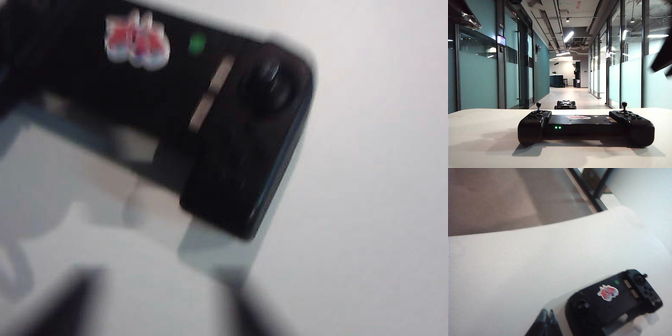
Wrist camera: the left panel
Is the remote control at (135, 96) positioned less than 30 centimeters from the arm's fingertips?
yes
